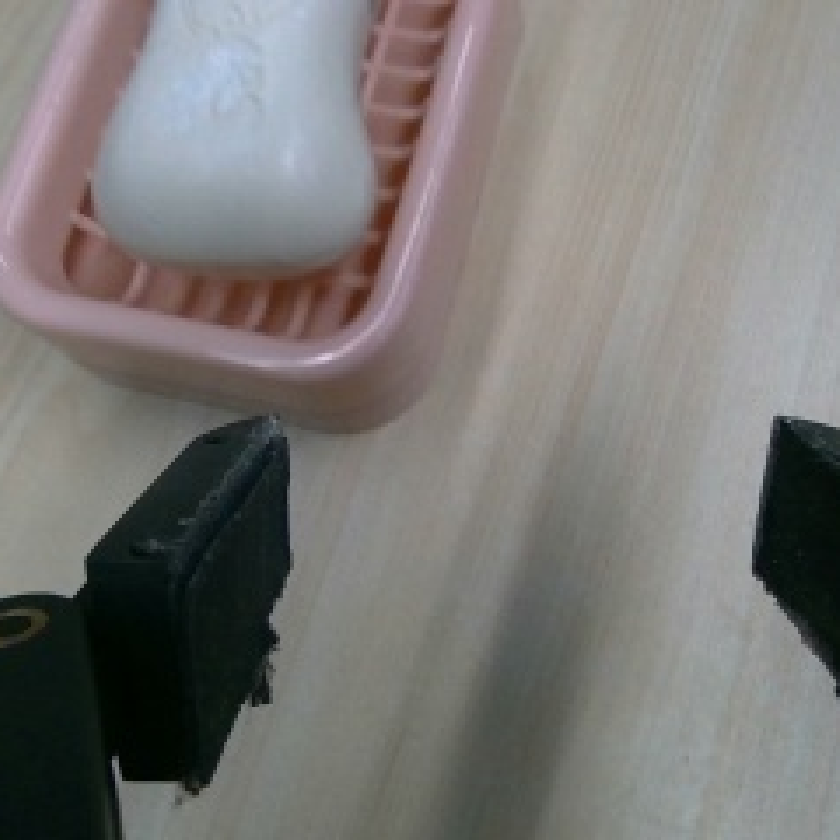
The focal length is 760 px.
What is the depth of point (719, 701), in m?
0.15
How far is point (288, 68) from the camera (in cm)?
12.8
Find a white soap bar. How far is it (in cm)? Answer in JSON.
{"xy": [232, 176], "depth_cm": 12.6}
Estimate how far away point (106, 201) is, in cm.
13.2
